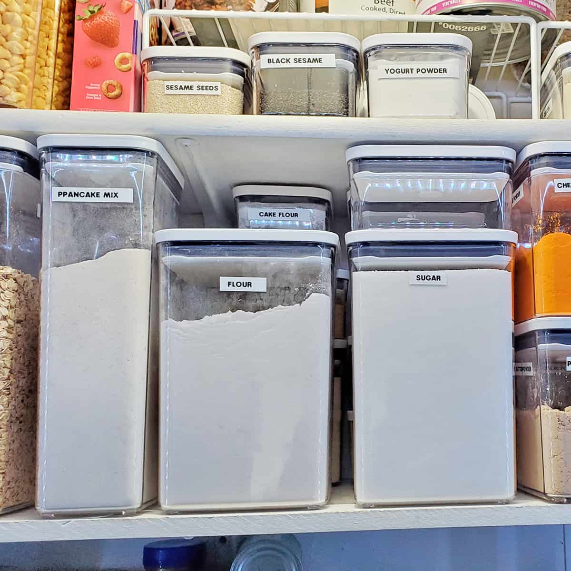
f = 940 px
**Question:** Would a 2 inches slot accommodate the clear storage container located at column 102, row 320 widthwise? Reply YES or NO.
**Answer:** NO.

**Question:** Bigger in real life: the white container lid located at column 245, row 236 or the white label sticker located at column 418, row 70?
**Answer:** The white container lid.

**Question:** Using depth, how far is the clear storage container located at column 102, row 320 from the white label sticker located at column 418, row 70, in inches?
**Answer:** 14.5 inches.

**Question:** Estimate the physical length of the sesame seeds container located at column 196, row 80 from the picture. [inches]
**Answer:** 3.9 inches.

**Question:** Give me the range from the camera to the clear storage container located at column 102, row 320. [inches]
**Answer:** 31.5 inches.

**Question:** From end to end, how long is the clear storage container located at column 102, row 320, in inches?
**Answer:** 12.6 inches.

